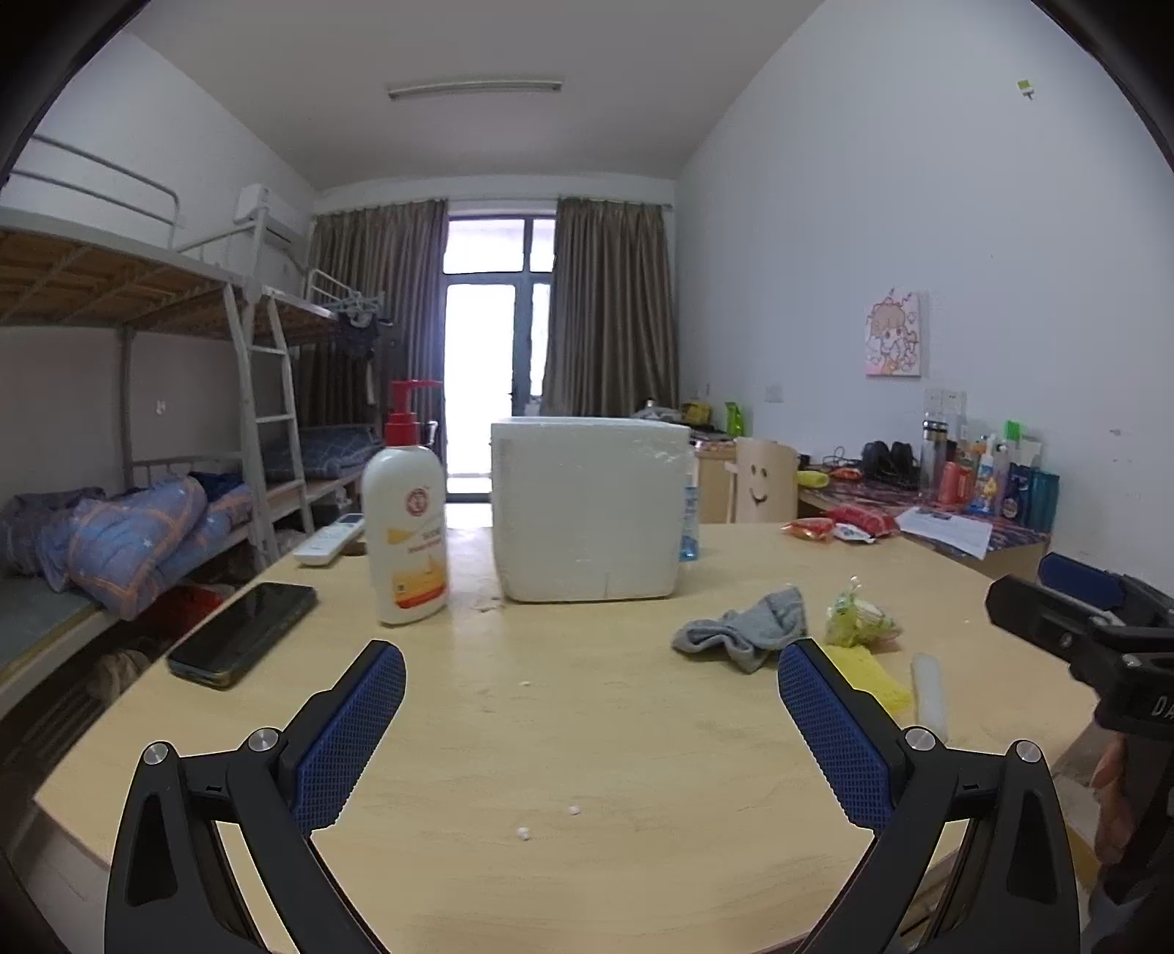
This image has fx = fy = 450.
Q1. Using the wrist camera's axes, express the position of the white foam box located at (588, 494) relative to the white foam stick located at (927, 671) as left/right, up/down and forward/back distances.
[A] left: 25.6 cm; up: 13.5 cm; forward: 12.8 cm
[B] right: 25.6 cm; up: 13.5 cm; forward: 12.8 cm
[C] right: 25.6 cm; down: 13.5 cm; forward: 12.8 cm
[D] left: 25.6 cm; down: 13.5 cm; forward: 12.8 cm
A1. A

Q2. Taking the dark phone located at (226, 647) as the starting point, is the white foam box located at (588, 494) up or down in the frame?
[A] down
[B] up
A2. B

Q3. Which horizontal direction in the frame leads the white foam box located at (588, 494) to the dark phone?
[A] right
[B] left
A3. B

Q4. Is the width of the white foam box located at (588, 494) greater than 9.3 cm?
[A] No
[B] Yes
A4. B

